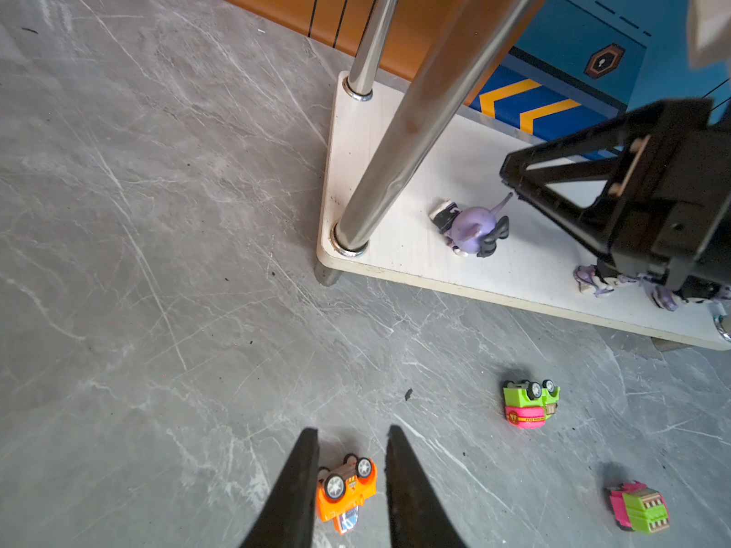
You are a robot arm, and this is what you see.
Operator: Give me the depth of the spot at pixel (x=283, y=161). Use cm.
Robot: 31.2
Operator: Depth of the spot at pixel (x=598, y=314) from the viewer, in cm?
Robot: 30.2
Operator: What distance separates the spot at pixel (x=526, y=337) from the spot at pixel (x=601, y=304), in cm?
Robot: 7.4
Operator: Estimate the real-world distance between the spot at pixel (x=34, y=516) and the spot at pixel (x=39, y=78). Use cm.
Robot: 31.3
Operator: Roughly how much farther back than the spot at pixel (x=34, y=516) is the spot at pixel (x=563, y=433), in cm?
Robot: 15.4
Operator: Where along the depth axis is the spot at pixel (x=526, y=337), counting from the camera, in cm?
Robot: 34.6
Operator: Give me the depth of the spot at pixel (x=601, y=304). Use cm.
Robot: 30.9
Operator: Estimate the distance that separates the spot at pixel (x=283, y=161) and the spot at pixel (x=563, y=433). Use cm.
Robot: 38.0
